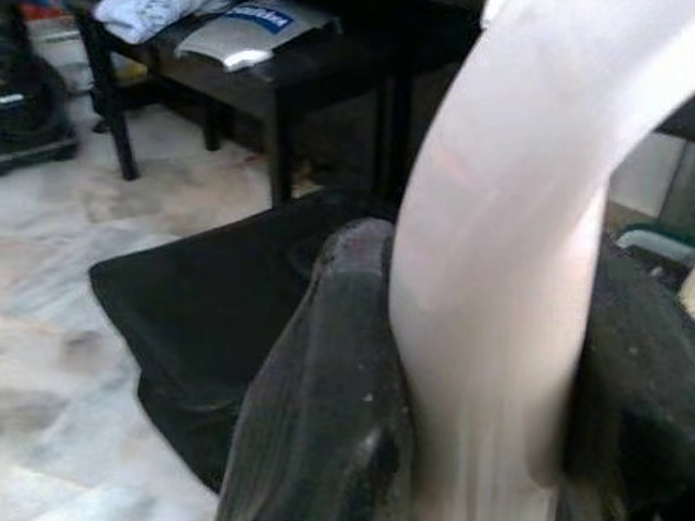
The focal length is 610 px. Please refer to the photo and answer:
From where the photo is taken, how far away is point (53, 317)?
1165mm

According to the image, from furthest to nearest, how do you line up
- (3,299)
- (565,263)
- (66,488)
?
(3,299)
(66,488)
(565,263)

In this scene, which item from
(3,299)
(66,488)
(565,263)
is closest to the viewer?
(565,263)

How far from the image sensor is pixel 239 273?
0.897 metres

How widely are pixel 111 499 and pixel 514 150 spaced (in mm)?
942

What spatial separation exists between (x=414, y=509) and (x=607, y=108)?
5.2cm

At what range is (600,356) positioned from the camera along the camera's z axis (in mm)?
61

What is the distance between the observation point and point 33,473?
908 millimetres

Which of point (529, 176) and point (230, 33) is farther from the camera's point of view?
point (230, 33)

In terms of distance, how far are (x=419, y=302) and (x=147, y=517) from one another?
2.982 feet

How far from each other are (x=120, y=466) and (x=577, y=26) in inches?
38.40

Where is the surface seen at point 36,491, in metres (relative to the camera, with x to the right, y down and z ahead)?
(-0.431, 0.323, 0.888)

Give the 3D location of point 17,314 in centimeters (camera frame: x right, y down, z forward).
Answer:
(-60.7, 9.8, 117.3)

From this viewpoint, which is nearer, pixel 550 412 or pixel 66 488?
pixel 550 412

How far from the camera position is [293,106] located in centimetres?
100.6

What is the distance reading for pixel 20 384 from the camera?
3.400ft

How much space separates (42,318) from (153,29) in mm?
567

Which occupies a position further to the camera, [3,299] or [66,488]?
[3,299]

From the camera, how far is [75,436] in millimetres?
954

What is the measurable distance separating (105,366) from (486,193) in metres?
1.099

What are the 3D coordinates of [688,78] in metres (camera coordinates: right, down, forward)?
(0.039, -0.021, 0.065)

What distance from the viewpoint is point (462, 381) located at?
0.198ft

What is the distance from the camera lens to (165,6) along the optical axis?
3.684 feet
